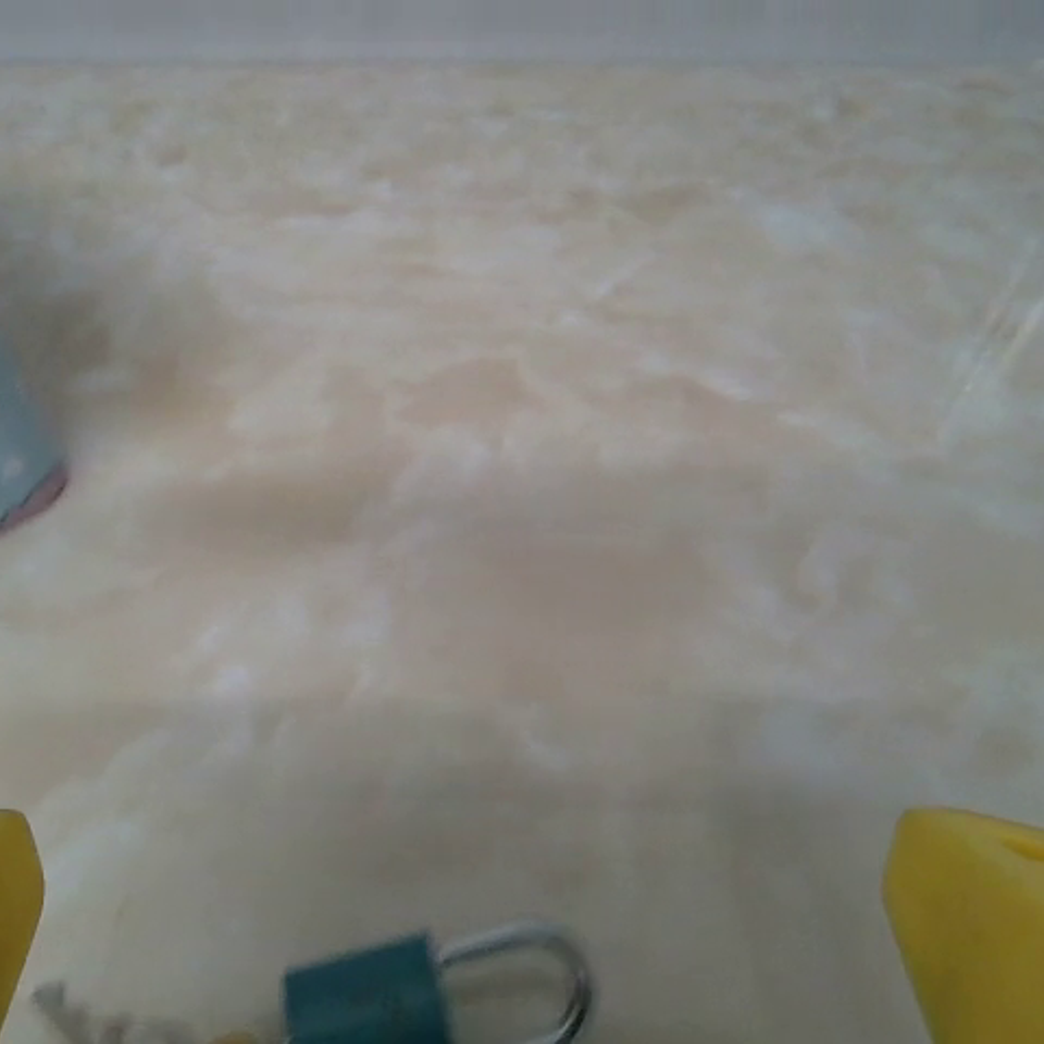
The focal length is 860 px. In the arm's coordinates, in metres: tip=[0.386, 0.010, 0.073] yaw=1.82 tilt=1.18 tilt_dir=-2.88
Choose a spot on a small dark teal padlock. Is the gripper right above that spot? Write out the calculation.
Small dark teal padlock: pixel (366, 999)
Where the gripper would land: (473, 1002)
Gap right in the picture ~ -0.016 m
Gap up in the picture ~ -0.002 m
Picture right, in the arm's axes = (cos(yaw), sin(yaw)) = (cos(1.82), sin(1.82)) = (-0.247, 0.969)
Picture up, in the arm's axes = (-sin(yaw), cos(yaw)) = (-0.969, -0.247)
Move = gap right * picture right + gap up * picture up = -0.016 * (-0.247, 0.969) + (-0.002) * (-0.969, -0.247) = (0.006, -0.015) m
Target = tip + move = (0.386, 0.010) + (0.006, -0.015) = (0.392, -0.005) m
Distance to move = sqrt(0.006**2 + (-0.015)**2) = 0.016 m
Lined up (within 0.02 m)? 0.016 < 0.02, so yes
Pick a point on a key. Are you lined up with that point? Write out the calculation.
Key: pixel (77, 1012)
Where the gripper would land: (473, 1002)
Gap right in the picture ~ -0.065 m
Gap up in the picture ~ -0.001 m
Picture right, in the arm's axes = (cos(yaw), sin(yaw)) = (cos(1.82), sin(1.82)) = (-0.247, 0.969)
Picture up, in the arm's axes = (-sin(yaw), cos(yaw)) = (-0.969, -0.247)
Move = gap right * picture right + gap up * picture up = -0.065 * (-0.247, 0.969) + (-0.001) * (-0.969, -0.247) = (0.017, -0.063) m
Target = tip + move = (0.386, 0.010) + (0.017, -0.063) = (0.403, -0.053) m
Distance to move = sqrt(0.017**2 + (-0.063)**2) = 0.065 m
Lined up (within 0.02 m)? 0.065 >= 0.02, so no
